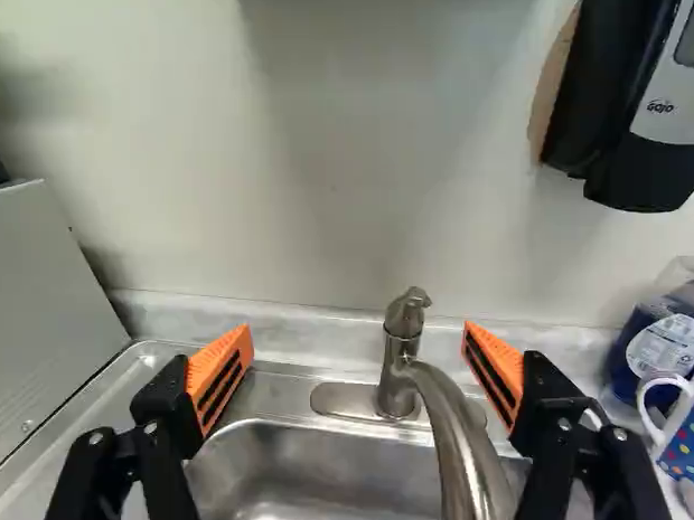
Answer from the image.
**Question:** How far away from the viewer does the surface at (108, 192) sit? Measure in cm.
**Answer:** Around 42.1 cm.

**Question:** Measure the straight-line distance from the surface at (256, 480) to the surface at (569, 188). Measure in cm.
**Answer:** Around 60.9 cm.

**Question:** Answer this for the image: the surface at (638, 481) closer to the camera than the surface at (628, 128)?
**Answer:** Yes.

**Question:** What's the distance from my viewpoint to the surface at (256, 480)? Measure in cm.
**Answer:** Around 40.9 cm.

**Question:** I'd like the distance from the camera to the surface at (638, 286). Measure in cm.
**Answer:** Around 34.3 cm.

